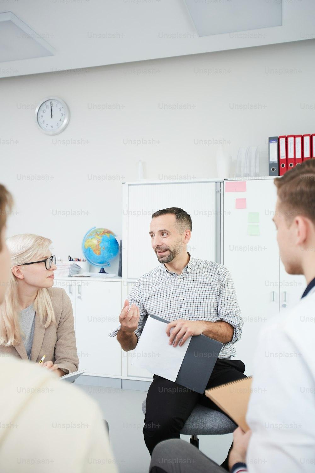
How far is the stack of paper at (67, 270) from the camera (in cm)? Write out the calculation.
Edges: (56, 269), (81, 269)
Physical size ≈ 25.4 cm
Size in pixels = 81 − 56 = 25 px
Focal length ≈ 390 px
Distance = focal length × physical size ÷ size in pixels = 390 × 25.4 ÷ 25 = 396.2 cm
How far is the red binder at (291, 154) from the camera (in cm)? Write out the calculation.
Edges: (290, 135), (291, 168)
Physical size ≈ 27.8 cm
Size in pixels = √((291 − 290)² + (168 − 135)²) = 33 px
Distance = focal length × physical size ÷ size in pixels = 390 × 27.8 ÷ 33 = 328.5 cm
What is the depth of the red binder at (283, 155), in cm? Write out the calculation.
Edges: (282, 135), (283, 175)
Physical size ≈ 32.9 cm
Size in pixels = √((283 − 282)² + (175 − 135)²) = 40 px
Distance = focal length × physical size ÷ size in pixels = 390 × 32.9 ÷ 40 = 320.8 cm
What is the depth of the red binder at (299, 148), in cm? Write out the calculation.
Edges: (298, 135), (298, 163)
Physical size ≈ 23.6 cm
Size in pixels = 163 − 135 = 28 px
Distance = focal length × physical size ÷ size in pixels = 390 × 23.6 ÷ 28 = 328.7 cm
